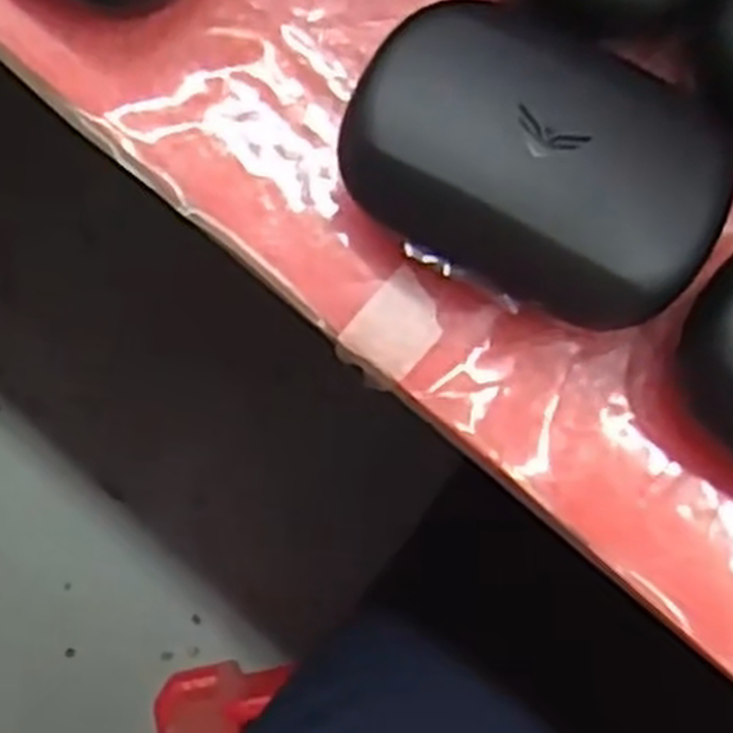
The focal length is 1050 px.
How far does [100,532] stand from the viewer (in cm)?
95.3

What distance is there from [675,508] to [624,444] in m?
0.020

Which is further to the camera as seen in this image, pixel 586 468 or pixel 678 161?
pixel 586 468

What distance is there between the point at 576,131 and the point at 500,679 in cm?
27.9

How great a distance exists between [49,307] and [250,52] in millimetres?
765

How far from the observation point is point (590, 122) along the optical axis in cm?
23.9

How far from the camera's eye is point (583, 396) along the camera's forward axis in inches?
10.45

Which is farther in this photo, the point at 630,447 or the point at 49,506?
the point at 49,506

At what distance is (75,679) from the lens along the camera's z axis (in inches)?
36.96

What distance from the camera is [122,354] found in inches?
38.48

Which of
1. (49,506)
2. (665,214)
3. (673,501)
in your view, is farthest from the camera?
(49,506)

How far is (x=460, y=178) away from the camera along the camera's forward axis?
0.793 ft

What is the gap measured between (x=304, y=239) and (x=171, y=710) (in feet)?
2.521

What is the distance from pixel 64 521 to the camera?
954 millimetres

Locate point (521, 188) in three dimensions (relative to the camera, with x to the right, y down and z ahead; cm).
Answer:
(3.4, -3.9, 24.0)

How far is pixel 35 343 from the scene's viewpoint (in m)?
0.993

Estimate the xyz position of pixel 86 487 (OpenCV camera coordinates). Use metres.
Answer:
(-0.263, 0.114, 0.958)

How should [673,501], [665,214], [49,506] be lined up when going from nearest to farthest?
[665,214] → [673,501] → [49,506]

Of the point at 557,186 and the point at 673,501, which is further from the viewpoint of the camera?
the point at 673,501

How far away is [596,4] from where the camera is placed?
254 mm

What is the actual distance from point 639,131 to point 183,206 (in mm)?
111

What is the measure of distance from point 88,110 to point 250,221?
0.052 metres

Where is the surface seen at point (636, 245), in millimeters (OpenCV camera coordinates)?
(58, -26, 240)
